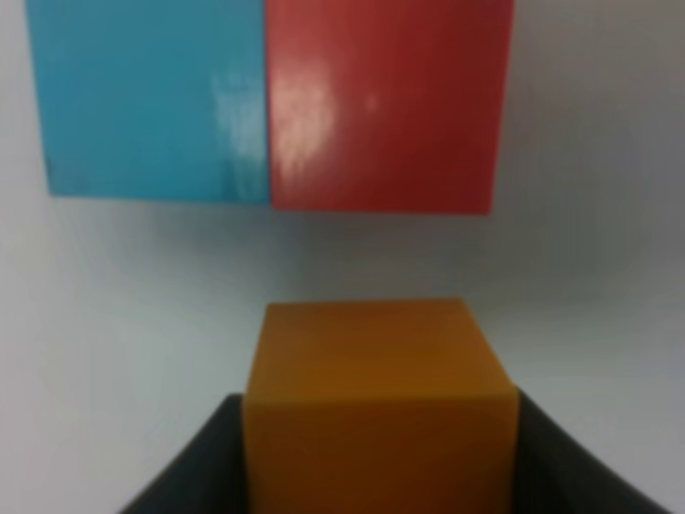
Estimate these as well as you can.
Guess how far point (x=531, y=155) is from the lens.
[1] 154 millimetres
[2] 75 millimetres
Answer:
[1] 154 millimetres
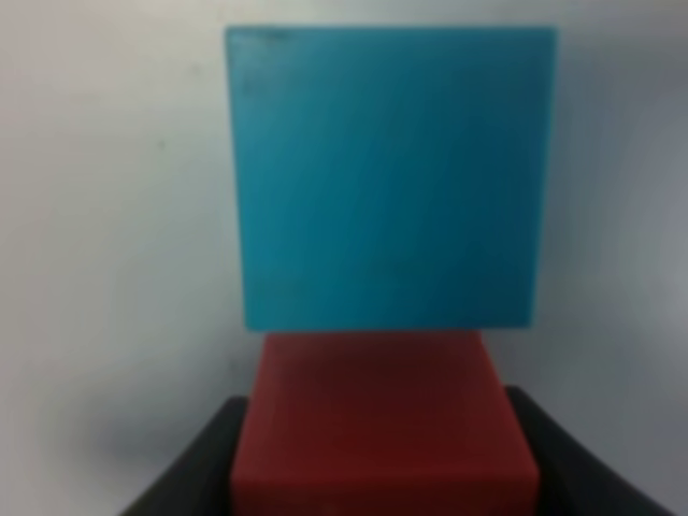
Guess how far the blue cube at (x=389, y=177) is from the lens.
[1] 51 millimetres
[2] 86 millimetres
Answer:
[2] 86 millimetres
